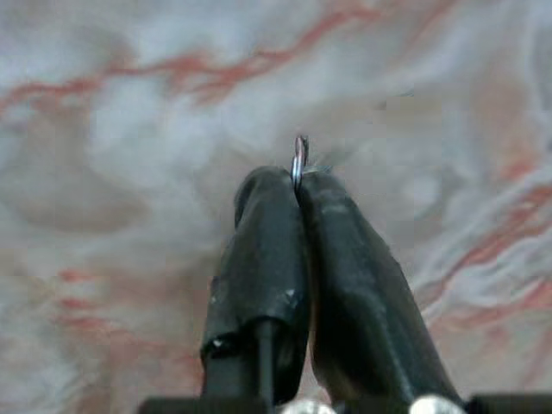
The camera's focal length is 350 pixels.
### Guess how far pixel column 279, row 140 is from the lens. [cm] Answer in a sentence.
It's 16.7 centimetres away.

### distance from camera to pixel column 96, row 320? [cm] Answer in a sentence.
Its depth is about 21.2 centimetres.

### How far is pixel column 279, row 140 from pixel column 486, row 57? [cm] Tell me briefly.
Roughly 10.6 centimetres in a straight line.

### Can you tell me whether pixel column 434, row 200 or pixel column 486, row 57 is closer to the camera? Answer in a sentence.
The closer one is pixel column 486, row 57.

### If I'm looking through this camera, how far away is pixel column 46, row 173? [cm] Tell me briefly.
15.8 centimetres or so.

